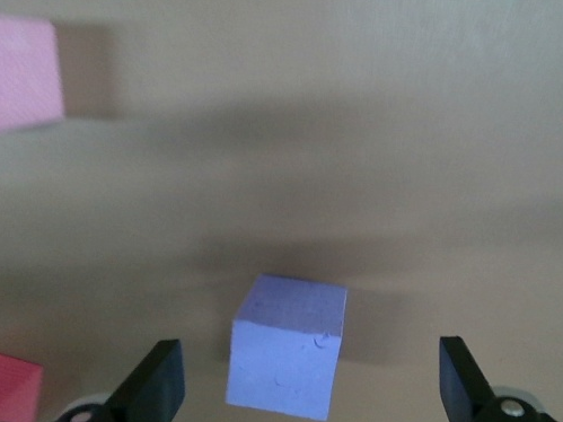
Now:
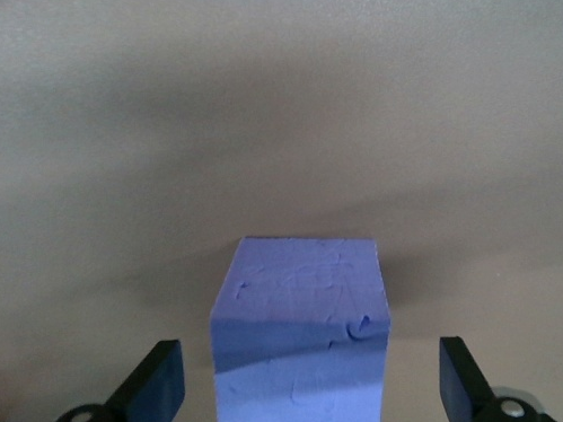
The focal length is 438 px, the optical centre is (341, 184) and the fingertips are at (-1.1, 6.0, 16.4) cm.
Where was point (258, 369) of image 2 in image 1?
[258, 357]
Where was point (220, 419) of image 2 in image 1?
[229, 387]
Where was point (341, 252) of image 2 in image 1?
[322, 292]
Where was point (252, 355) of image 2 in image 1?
[255, 348]
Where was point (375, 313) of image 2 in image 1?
[332, 332]
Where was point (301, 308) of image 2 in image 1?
[289, 323]
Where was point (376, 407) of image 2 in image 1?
[327, 395]
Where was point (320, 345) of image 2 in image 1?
[297, 348]
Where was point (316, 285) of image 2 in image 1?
[301, 311]
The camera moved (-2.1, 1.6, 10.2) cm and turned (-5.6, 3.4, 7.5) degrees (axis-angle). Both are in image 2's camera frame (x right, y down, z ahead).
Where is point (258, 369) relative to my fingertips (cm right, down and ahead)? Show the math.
Same point in image 1: (258, 357)
Lens distortion: small
Without the rotation = (258, 357) rotated by (5.6, -3.4, -7.5) degrees = (254, 322)
Disparity in y = 322 - 369 = -47 px
Pixels from centre = 322 - 184 = 138 px
Depth = (focal length × move down - pixels from centre × move ahead) / disparity = (438 × 1.6 - 138 × 10.2) / (-47) = (700.8 - 1407.6) / (-47) = -706.8 / (-47) = 15.0 cm
Right of the camera = (x - centre x) × depth / focal length = (258 - 341) × 15.0 / 438 = -2.8 cm
Down from the camera = (y - centre y) × depth / focal length = (369 - 184) × 15.0 / 438 = 6.3 cm
From the fingertips = (right, down, depth) - fingertips = (-2.8, 6.3, 15.0) - (-1.1, 6.0, 16.4) = (-1.7, 0.3, -1.4) cm
Between the fingers? yes
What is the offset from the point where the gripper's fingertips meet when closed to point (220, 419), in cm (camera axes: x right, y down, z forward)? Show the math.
Same point in image 1: (229, 387)
Lens distortion: small
Without the rotation = (229, 387) rotated by (5.6, -3.4, -7.5) degrees = (230, 354)
Disparity in y = 354 - 419 = -65 px
Pixels from centre = 354 - 184 = 170 px
Depth = (focal length × move down - pixels from centre × move ahead) / disparity = (438 × 1.6 - 170 × 10.2) / (-65) = (700.8 - 1734) / (-65) = -1033.2 / (-65) = 15.9 cm
Right of the camera = (x - centre x) × depth / focal length = (220 - 341) × 15.9 / 438 = -4.4 cm
Down from the camera = (y - centre y) × depth / focal length = (419 - 184) × 15.9 / 438 = 8.5 cm
From the fingertips = (right, down, depth) - fingertips = (-4.4, 8.5, 15.9) - (-1.1, 6.0, 16.4) = (-3.3, 2.5, -0.5) cm
Between the fingers? no
